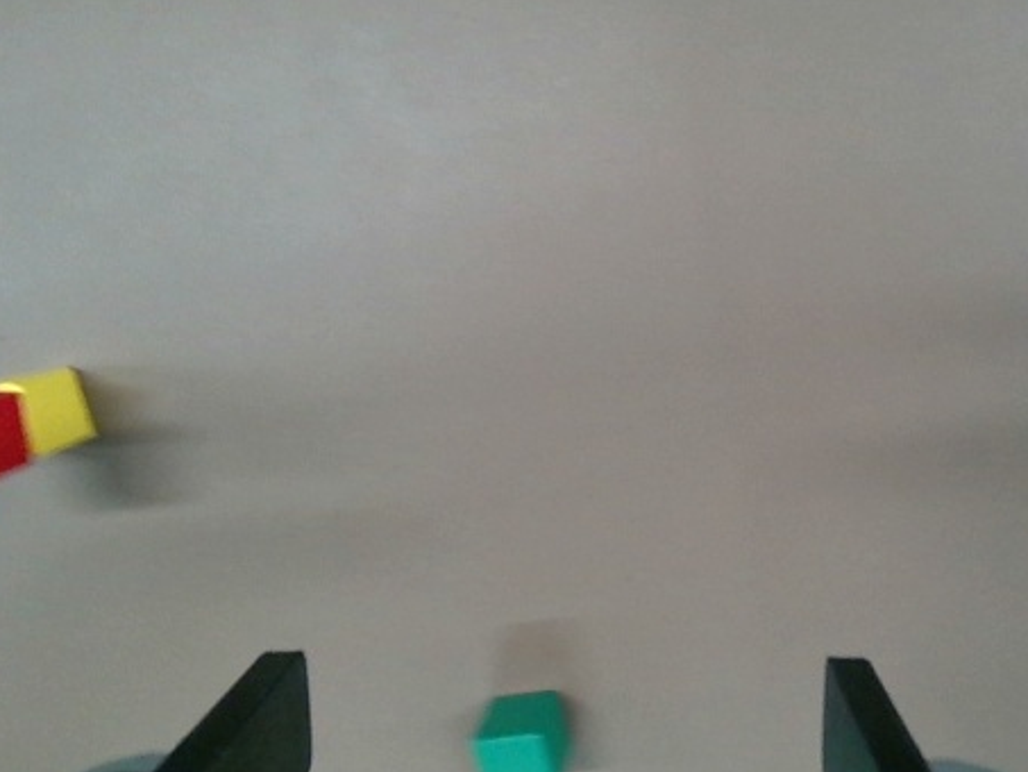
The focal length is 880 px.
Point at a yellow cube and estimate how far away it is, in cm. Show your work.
Pixel: (55, 407)
Edges: (31, 376), (55, 452)
Size in the image = √((55 − 31)² + (452 − 376)²) = 80 px
True size ≈ 5.2 cm
Depth = focal length × true size ÷ size in the image = 880 × 5.2 ÷ 80 = 57.2 cm
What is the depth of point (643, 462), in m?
0.565
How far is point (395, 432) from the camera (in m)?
0.580
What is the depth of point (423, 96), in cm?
52.8
